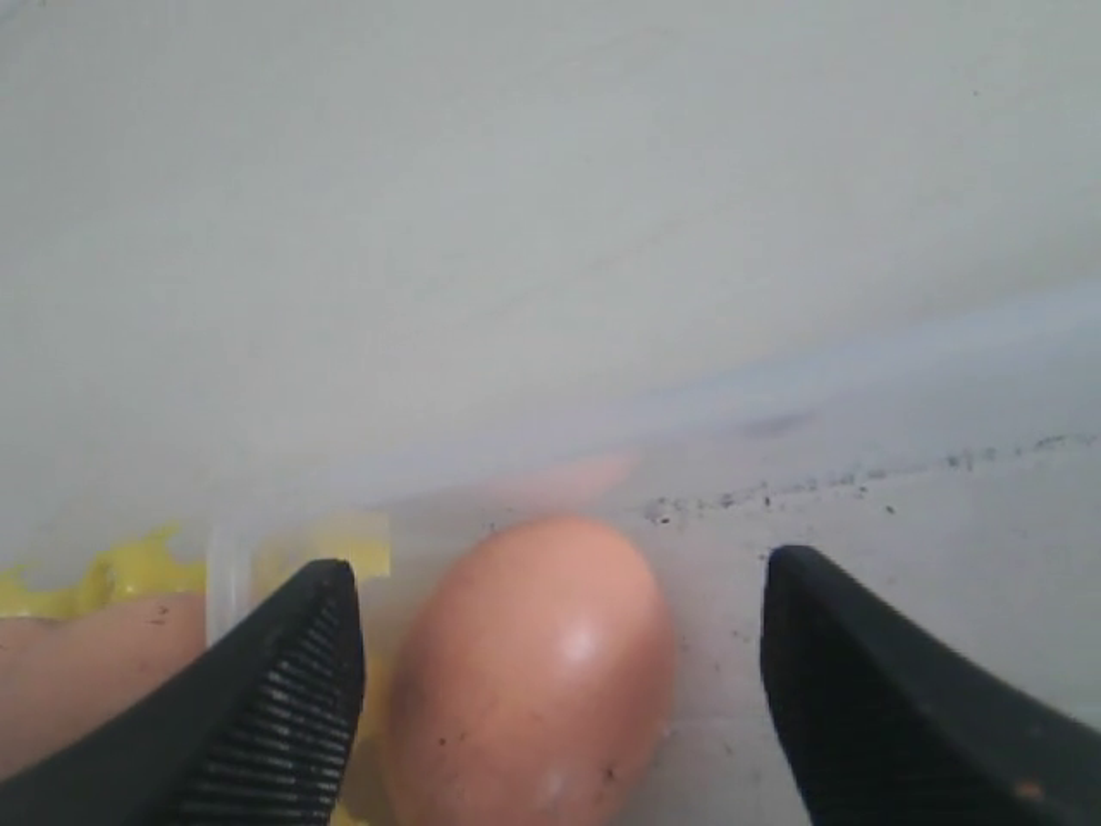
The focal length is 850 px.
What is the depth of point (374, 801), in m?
0.14
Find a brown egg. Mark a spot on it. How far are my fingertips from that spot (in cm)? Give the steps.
Where the fingertips would meet: at (558, 619), depth ~ 12.0 cm
Brown egg: at (534, 689), depth ~ 12.1 cm
Forward = object depth - fingertip depth = 12.1 - 12.0 = 0.1 cm
Right of the fingertips ~ -0.3 cm
Down from the fingertips ~ 1.0 cm
Distance = sqrt(forward**2 + right**2 + down**2) = sqrt(0.1**2 + (-0.3)**2 + 1.0**2) = 1.0 cm
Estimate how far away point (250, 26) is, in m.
0.25
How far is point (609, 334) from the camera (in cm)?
17.3
